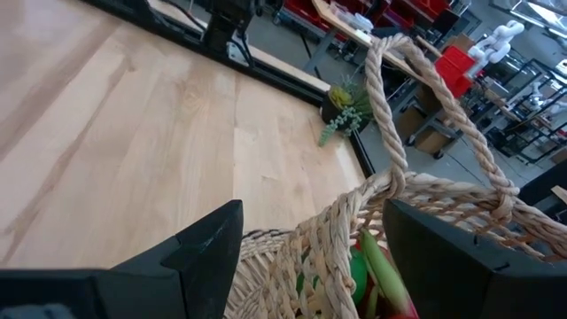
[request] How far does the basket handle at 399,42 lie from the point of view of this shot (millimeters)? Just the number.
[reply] 226
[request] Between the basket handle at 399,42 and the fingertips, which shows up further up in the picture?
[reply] the basket handle at 399,42
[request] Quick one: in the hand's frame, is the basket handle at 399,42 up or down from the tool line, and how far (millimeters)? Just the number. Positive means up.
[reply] 64
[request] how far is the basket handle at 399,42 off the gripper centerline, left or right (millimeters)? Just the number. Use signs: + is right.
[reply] 80
